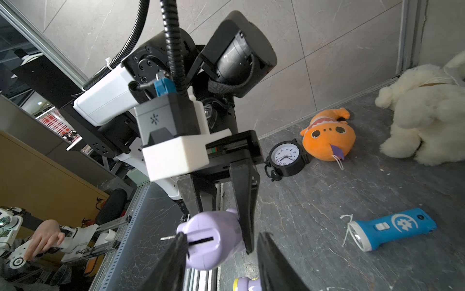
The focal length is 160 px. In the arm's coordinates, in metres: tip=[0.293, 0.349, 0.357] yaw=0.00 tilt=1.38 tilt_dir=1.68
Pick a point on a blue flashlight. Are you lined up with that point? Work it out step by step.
Blue flashlight: pixel (407, 223)
Going straight down, the gripper lands: below the image
Offset right in the image ≈ 0.194 m
Offset up in the image ≈ 0.101 m
Image right, in the arm's axes = (cos(yaw), sin(yaw)) = (cos(0.00), sin(0.00)) = (1.000, 0.000)
Image up, in the arm's axes = (-sin(yaw), cos(yaw)) = (0.000, 1.000)
Move = offset right × image right + offset up × image up = 0.194 × (1.000, 0.000) + 0.101 × (0.000, 1.000) = (0.194, 0.101) m
New position = tip + move = (0.293, 0.349) + (0.194, 0.101) = (0.487, 0.450) m
Distance to move = √(0.194² + 0.101²) = 0.219 m
Lined up (within 0.02 m)? 0.219 ≥ 0.02, so no
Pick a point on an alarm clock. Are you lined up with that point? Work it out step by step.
Alarm clock: pixel (288, 159)
Going straight down, the gripper lands: below the image
Offset right in the image ≈ 0.053 m
Offset up in the image ≈ 0.320 m
Image right, in the arm's axes = (cos(yaw), sin(yaw)) = (cos(0.00), sin(0.00)) = (1.000, 0.000)
Image up, in the arm's axes = (-sin(yaw), cos(yaw)) = (0.000, 1.000)
Move = offset right × image right + offset up × image up = 0.053 × (1.000, 0.000) + 0.320 × (0.000, 1.000) = (0.053, 0.320) m
New position = tip + move = (0.293, 0.349) + (0.053, 0.320) = (0.346, 0.669) m
Distance to move = √(0.053² + 0.320²) = 0.324 m
Lined up (within 0.02 m)? 0.324 ≥ 0.02, so no
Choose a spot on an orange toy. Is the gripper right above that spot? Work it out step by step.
Orange toy: pixel (328, 135)
Going straight down, the gripper lands: below the image
Offset right in the image ≈ 0.160 m
Offset up in the image ≈ 0.291 m
Image right, in the arm's axes = (cos(yaw), sin(yaw)) = (cos(0.00), sin(0.00)) = (1.000, 0.000)
Image up, in the arm's axes = (-sin(yaw), cos(yaw)) = (0.000, 1.000)
Move = offset right × image right + offset up × image up = 0.160 × (1.000, 0.000) + 0.291 × (0.000, 1.000) = (0.160, 0.291) m
New position = tip + move = (0.293, 0.349) + (0.160, 0.291) = (0.453, 0.640) m
Distance to move = √(0.160² + 0.291²) = 0.332 m
Lined up (within 0.02 m)? 0.332 ≥ 0.02, so no
